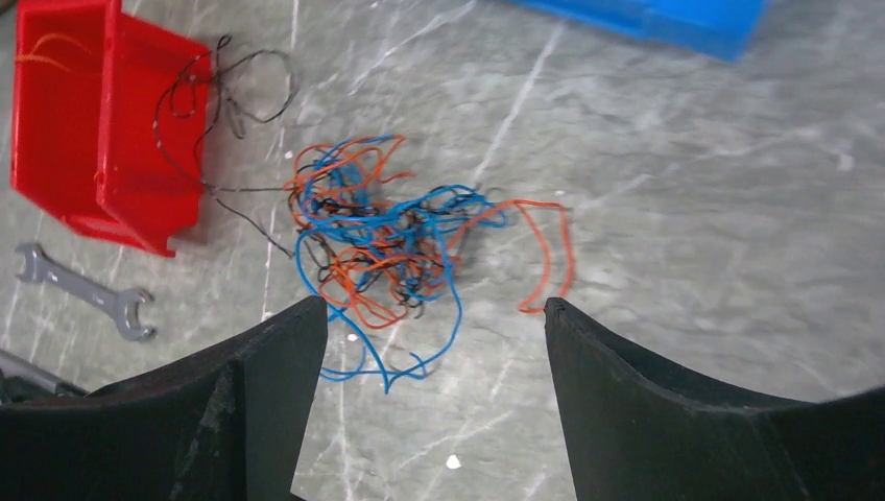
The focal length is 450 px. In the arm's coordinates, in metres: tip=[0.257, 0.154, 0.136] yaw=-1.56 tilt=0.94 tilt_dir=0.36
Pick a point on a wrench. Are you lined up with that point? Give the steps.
Wrench: pixel (118, 303)
Going straight down, the gripper lands at: (533, 280)
Gap right in the picture ≈ -0.388 m
Gap up in the picture ≈ -0.034 m
Picture right, in the arm's axes = (cos(yaw), sin(yaw)) = (cos(-1.56), sin(-1.56)) = (0.011, -1.000)
Picture up, in the arm's axes = (-sin(yaw), cos(yaw)) = (1.000, 0.011)
Move = gap right × picture right + gap up × picture up = -0.388 × (0.011, -1.000) + (-0.034) × (1.000, 0.011) = (-0.038, 0.388) m
Target = tip + move = (0.257, 0.154) + (-0.038, 0.388) = (0.219, 0.542) m
Distance to move = √((-0.038)² + 0.388²) = 0.390 m
Lined up (within 0.02 m)? 0.390 ≥ 0.02, so no
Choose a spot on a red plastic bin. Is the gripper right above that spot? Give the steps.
Red plastic bin: pixel (118, 54)
Going straight down, the gripper lands at: (533, 280)
Gap right in the picture ≈ -0.259 m
Gap up in the picture ≈ 0.147 m
Picture right, in the arm's axes = (cos(yaw), sin(yaw)) = (cos(-1.56), sin(-1.56)) = (0.011, -1.000)
Picture up, in the arm's axes = (-sin(yaw), cos(yaw)) = (1.000, 0.011)
Move = gap right × picture right + gap up × picture up = -0.259 × (0.011, -1.000) + 0.147 × (1.000, 0.011) = (0.144, 0.261) m
Target = tip + move = (0.257, 0.154) + (0.144, 0.261) = (0.401, 0.415) m
Distance to move = √(0.144² + 0.261²) = 0.298 m
Lined up (within 0.02 m)? 0.298 ≥ 0.02, so no
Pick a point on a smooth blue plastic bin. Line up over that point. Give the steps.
Smooth blue plastic bin: pixel (708, 26)
Going straight down, the gripper lands at: (533, 280)
Gap right in the picture ≈ 0.085 m
Gap up in the picture ≈ 0.107 m
Picture right, in the arm's axes = (cos(yaw), sin(yaw)) = (cos(-1.56), sin(-1.56)) = (0.011, -1.000)
Picture up, in the arm's axes = (-sin(yaw), cos(yaw)) = (1.000, 0.011)
Move = gap right × picture right + gap up × picture up = 0.085 × (0.011, -1.000) + 0.107 × (1.000, 0.011) = (0.108, -0.084) m
Target = tip + move = (0.257, 0.154) + (0.108, -0.084) = (0.365, 0.070) m
Distance to move = √(0.108² + (-0.084)²) = 0.137 m
Lined up to begin with (within 0.02 m)? 0.137 ≥ 0.02, so no
